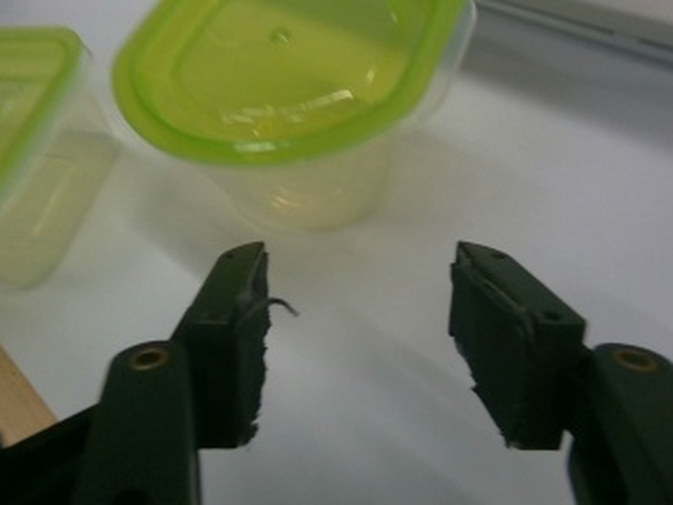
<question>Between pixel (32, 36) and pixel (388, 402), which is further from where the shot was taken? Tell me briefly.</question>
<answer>I'd go with pixel (32, 36).</answer>
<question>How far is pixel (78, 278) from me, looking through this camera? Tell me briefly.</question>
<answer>Close to 7.3 in.</answer>
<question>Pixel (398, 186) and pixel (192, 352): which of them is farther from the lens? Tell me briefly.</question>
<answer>I'd go with pixel (398, 186).</answer>
